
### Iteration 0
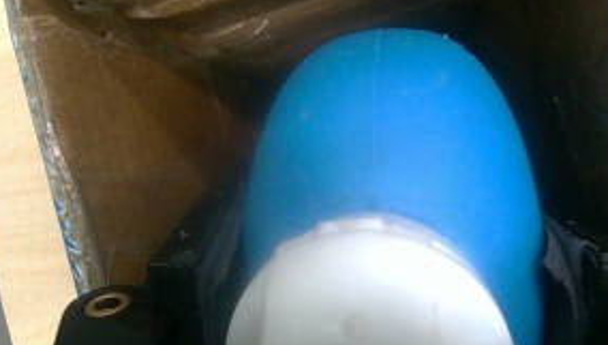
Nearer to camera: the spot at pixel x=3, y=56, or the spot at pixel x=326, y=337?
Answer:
The spot at pixel x=326, y=337.

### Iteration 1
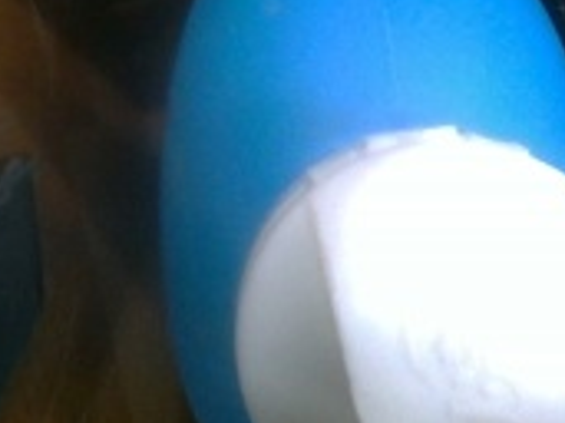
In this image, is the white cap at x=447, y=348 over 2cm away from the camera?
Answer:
Yes.

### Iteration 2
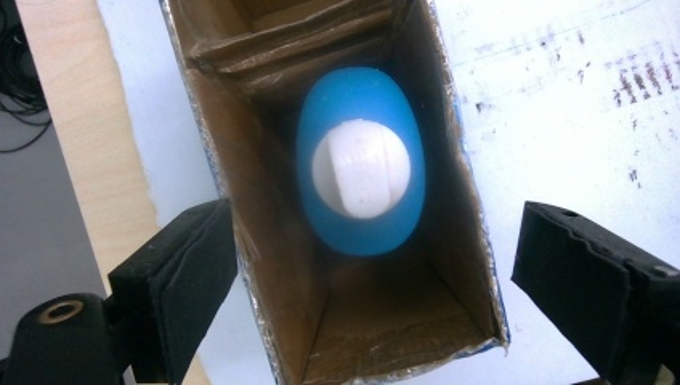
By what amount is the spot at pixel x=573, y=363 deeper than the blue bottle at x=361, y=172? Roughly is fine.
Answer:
~20cm.
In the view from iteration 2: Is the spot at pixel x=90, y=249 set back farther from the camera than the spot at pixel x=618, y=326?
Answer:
Yes.

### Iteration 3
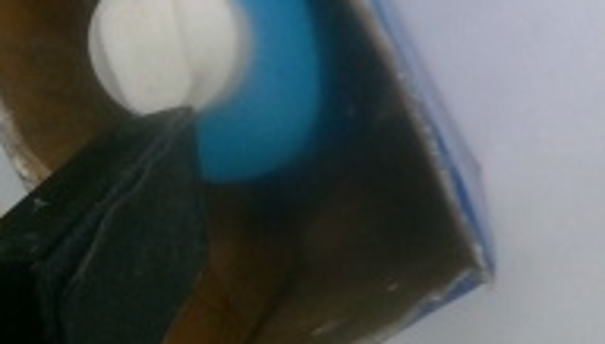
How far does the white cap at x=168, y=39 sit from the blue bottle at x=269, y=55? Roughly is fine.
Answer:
~3cm.
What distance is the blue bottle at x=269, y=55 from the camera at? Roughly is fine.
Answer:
~16cm.
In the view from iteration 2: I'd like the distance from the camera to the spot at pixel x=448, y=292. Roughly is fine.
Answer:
~21cm.
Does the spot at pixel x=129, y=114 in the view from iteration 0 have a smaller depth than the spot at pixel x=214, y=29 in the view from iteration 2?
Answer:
Yes.
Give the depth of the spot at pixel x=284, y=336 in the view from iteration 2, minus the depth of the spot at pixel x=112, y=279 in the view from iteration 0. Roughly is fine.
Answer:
9cm.
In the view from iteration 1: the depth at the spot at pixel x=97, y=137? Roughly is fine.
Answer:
~17cm.
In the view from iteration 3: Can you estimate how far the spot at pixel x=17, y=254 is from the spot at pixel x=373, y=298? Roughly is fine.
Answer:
~16cm.
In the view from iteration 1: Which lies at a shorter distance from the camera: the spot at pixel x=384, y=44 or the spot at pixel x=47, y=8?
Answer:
The spot at pixel x=384, y=44.
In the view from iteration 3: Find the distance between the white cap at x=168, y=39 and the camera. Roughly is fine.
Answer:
~14cm.
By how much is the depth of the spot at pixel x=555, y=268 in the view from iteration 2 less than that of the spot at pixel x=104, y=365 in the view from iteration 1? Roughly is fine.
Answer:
6cm.
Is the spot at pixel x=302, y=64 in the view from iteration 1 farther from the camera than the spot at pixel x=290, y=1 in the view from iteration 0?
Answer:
No.
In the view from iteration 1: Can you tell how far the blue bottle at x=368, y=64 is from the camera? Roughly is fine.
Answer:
~6cm.
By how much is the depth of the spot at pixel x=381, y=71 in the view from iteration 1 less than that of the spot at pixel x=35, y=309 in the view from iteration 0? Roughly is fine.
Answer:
25cm.
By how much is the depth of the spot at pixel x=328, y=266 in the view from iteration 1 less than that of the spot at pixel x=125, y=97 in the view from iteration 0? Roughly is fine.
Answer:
6cm.
